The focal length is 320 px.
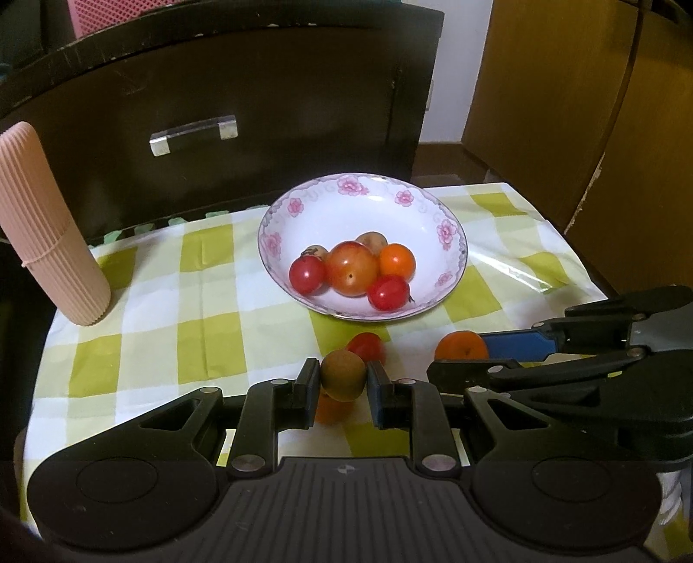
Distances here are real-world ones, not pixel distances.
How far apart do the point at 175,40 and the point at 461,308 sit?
36.4 cm

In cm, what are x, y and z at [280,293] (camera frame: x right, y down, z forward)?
(-5.7, 0.0, 27.6)

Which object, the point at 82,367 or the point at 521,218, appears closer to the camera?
the point at 82,367

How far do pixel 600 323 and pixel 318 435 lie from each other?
18.5 cm

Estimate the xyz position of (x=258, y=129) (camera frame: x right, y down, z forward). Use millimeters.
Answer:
(-95, -177, 310)

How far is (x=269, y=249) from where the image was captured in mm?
270

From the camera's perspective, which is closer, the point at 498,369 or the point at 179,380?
the point at 498,369

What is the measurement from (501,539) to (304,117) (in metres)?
0.37

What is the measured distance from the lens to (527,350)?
16.0 cm

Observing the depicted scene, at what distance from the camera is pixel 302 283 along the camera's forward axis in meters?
0.24

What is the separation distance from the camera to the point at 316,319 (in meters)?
0.26

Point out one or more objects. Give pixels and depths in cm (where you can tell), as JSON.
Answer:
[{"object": "white flowered bowl", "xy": [433, 225], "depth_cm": 31.0}, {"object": "brown longan", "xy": [343, 375], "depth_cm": 14.3}, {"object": "red tomato", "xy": [366, 347], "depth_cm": 22.1}, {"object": "metal handle", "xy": [193, 134], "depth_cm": 26.7}, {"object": "ribbed pink cylinder", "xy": [48, 225]}]

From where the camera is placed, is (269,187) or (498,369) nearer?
(498,369)

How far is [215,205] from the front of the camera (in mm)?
357

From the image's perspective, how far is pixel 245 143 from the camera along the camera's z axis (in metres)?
0.32

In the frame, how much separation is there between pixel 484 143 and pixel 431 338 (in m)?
0.81

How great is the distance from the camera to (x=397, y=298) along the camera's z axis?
0.24m

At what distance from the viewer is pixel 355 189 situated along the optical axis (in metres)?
0.34
